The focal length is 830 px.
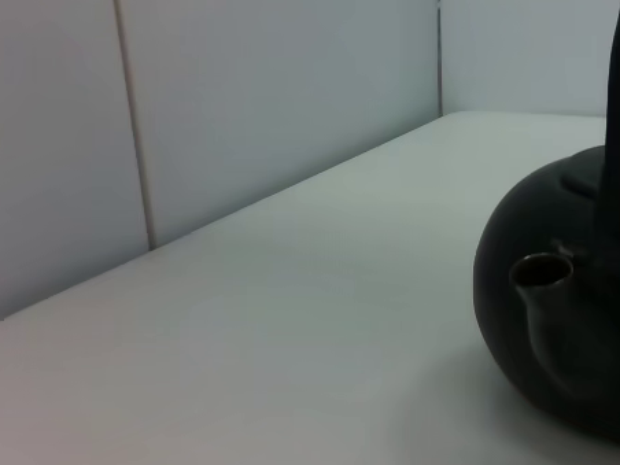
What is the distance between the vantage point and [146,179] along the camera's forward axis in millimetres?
501

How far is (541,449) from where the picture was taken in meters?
0.29

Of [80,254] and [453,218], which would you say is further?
[453,218]

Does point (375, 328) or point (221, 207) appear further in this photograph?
point (221, 207)

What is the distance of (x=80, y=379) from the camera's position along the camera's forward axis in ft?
1.21

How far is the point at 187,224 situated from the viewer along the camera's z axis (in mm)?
537

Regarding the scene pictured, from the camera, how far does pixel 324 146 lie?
2.133 ft

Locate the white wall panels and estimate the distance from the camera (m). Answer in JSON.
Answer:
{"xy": [192, 62], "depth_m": 0.517}

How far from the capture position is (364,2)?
2.176 ft

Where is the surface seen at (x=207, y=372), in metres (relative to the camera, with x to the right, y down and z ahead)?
(-0.044, 0.060, 0.363)

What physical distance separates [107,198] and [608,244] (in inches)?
12.05

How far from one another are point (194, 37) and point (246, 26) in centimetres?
5.0

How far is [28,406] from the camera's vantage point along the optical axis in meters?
0.35

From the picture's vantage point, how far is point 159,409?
33.9cm

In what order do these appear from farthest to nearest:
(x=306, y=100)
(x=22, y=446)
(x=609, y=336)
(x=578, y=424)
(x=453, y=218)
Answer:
(x=306, y=100)
(x=453, y=218)
(x=22, y=446)
(x=578, y=424)
(x=609, y=336)

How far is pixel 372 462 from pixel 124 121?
269 mm

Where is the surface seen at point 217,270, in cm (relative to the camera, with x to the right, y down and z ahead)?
(-5.2, 2.2, 47.1)

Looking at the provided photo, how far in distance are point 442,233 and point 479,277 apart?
0.639 feet
